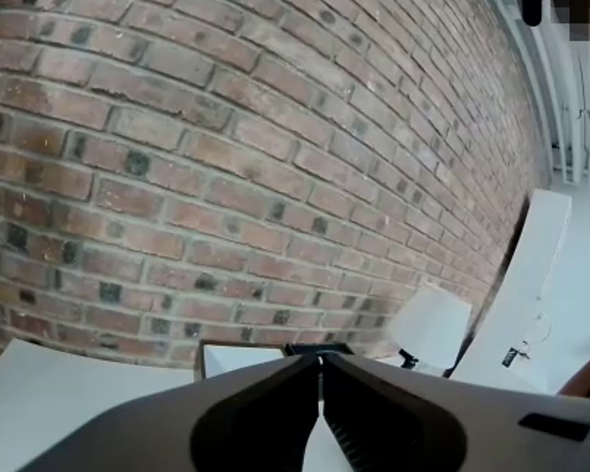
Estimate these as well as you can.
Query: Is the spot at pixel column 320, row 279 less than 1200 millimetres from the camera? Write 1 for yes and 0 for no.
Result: 1
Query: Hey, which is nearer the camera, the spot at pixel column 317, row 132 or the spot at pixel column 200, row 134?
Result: the spot at pixel column 200, row 134
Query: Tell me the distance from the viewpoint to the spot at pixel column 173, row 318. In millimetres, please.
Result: about 412 millimetres
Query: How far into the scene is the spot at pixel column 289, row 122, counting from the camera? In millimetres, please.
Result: about 398 millimetres
